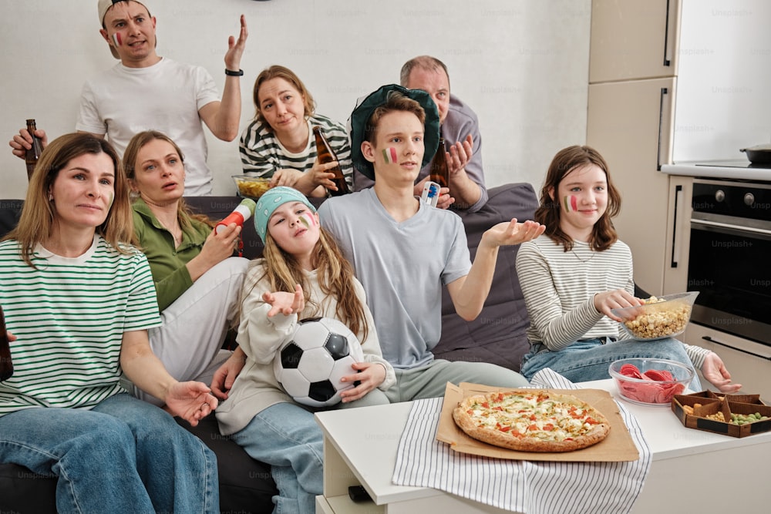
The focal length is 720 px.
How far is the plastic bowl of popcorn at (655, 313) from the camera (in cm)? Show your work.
Edge pixels: (612, 310), (697, 296)
Actual span ≈ 22.4 cm
Span in pixels = √((697 - 612)² + (310 - 296)²) = 86 px
Depth = focal length × actual span / span in pixels = 720 × 22.4 / 86 = 187.5 cm
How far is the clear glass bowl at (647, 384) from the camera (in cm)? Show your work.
Edge pixels: (609, 367), (696, 376)
Actual span ≈ 19.8 cm
Span in pixels = √((696 - 609)² + (376 - 367)²) = 87 px
Depth = focal length × actual span / span in pixels = 720 × 19.8 / 87 = 163.9 cm
